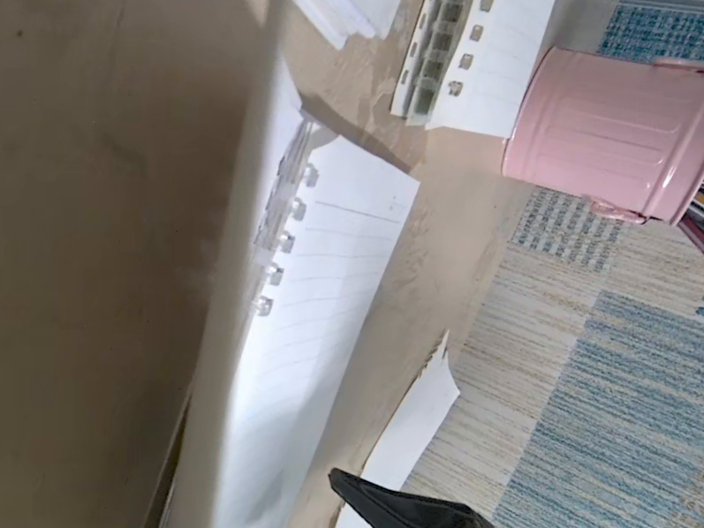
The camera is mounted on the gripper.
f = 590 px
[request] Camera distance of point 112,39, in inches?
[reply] around 4.3 in
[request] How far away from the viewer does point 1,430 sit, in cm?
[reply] around 11.0 cm
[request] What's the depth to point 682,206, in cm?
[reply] around 47.4 cm
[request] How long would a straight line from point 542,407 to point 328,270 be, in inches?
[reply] around 24.4 in
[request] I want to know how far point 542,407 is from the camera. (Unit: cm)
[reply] around 80.1 cm
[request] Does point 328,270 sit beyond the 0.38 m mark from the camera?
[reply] no
